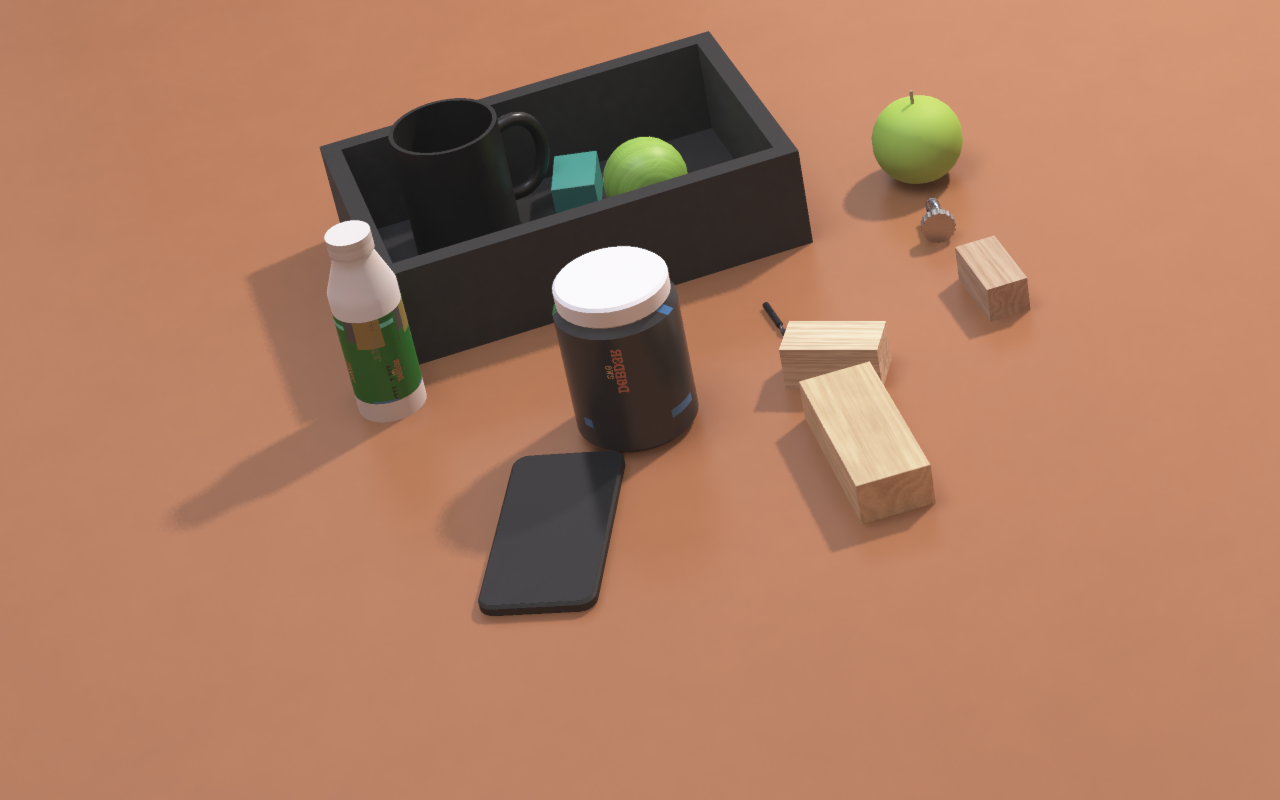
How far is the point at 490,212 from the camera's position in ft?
6.508

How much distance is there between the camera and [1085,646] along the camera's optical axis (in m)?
1.575

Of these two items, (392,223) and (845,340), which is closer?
(845,340)

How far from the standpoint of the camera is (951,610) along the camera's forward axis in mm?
1620

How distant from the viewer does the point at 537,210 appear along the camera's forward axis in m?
2.055

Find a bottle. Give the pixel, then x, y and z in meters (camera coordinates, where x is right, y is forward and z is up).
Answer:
(372, 326), at (-0.174, 1.828, 0.048)

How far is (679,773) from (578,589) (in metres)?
0.172

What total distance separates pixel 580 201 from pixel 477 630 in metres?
0.450

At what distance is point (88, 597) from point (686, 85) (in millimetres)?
610

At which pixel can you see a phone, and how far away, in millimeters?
(553, 534), 1728 millimeters

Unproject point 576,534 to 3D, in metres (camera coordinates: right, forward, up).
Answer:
(-0.039, 1.724, -0.082)

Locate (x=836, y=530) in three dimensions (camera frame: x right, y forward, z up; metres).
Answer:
(0.118, 1.697, -0.079)

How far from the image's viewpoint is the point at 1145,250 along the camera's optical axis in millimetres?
1885

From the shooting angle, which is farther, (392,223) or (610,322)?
(392,223)

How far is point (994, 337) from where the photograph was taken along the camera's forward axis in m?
1.833

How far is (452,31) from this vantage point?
2316 millimetres

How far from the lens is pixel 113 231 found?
7.025 feet

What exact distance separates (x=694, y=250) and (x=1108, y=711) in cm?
53.6

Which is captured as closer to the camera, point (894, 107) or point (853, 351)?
point (853, 351)
